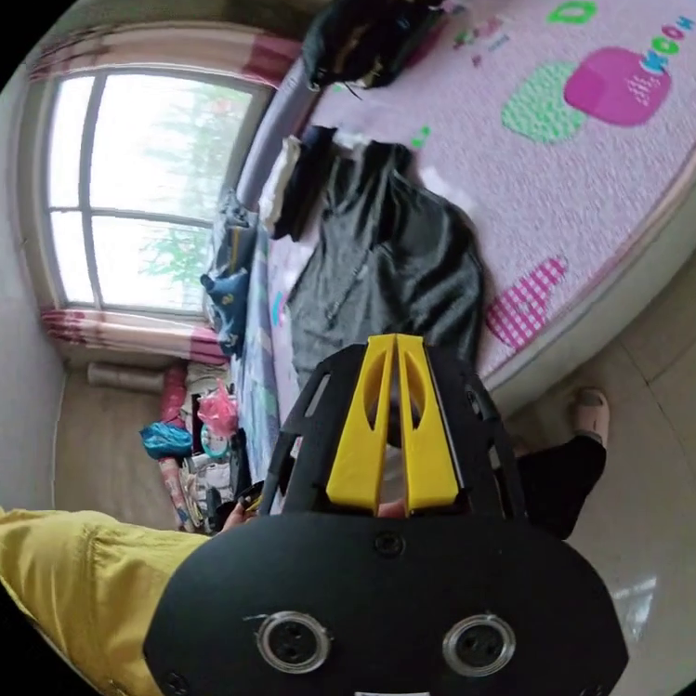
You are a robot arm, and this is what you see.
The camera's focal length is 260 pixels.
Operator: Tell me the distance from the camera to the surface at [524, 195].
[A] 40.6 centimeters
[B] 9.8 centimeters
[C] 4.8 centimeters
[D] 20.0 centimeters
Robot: D
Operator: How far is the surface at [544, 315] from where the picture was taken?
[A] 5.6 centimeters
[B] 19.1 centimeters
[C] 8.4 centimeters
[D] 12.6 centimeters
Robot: B
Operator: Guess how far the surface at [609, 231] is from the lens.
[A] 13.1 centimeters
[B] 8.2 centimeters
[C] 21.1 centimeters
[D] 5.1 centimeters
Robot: A
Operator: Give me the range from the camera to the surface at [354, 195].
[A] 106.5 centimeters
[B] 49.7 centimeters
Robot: B
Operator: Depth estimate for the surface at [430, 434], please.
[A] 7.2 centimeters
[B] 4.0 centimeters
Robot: A
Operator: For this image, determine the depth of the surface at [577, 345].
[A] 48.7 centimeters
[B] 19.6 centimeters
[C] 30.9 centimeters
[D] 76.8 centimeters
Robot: B
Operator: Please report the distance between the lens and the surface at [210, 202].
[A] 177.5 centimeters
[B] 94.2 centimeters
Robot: A
